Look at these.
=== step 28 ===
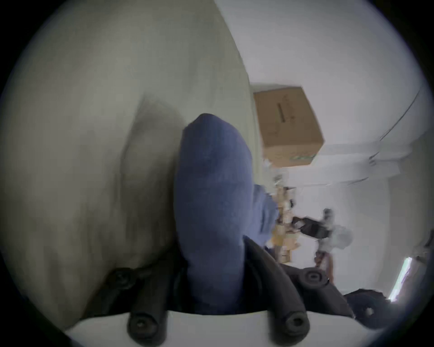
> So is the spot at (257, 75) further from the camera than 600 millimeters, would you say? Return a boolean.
True
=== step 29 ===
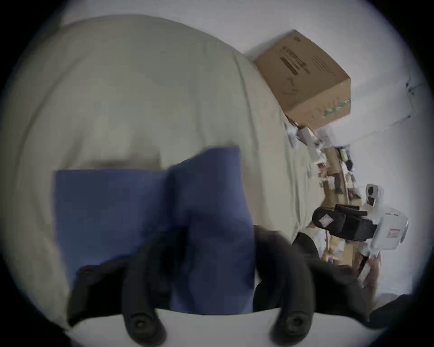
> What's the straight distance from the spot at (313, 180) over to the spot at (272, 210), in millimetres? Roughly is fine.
588 millimeters
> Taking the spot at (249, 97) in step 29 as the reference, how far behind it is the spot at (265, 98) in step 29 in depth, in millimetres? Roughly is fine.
112 millimeters
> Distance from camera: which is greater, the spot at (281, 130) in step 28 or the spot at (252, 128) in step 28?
The spot at (281, 130) in step 28
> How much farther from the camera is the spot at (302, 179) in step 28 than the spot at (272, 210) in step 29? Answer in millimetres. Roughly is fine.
2489 millimeters
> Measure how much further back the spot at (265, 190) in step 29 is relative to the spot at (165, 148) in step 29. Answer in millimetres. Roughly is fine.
116 millimeters
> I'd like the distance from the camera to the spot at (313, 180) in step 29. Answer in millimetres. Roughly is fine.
641 millimeters
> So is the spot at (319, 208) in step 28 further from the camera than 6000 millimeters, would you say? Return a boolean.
False
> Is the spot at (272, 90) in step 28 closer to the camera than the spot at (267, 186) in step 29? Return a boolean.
False
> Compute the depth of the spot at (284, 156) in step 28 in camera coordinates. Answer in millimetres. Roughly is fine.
999 millimeters
